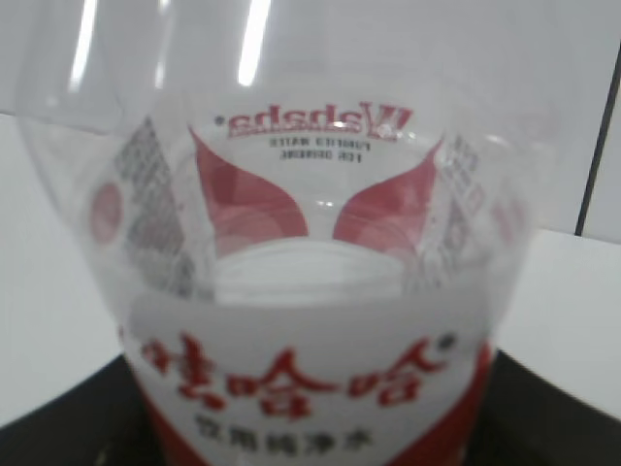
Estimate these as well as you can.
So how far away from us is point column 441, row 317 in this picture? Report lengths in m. Depth: 0.099 metres.
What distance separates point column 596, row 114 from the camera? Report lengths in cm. Roughly 24.2 centimetres.
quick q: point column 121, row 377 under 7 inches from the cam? Yes.
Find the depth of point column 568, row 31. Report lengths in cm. Roughly 23.0 centimetres.
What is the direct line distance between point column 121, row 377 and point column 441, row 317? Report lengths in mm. About 62 millimetres apart.
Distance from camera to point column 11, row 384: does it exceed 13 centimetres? Yes.
